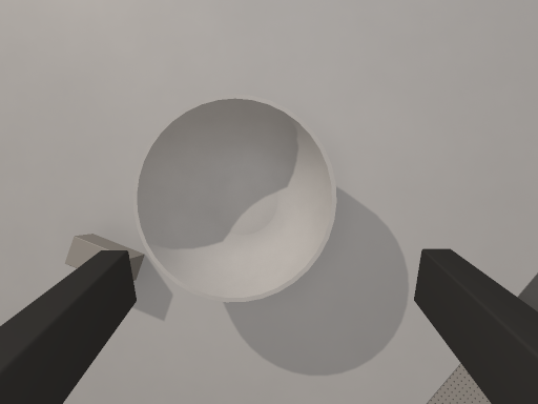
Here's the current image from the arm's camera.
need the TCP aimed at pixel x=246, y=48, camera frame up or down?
up
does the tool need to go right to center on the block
No.
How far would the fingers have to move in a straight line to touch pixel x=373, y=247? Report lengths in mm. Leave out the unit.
163
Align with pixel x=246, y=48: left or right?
left
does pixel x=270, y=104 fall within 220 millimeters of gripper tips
Yes.
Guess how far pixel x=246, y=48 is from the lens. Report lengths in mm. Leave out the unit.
246
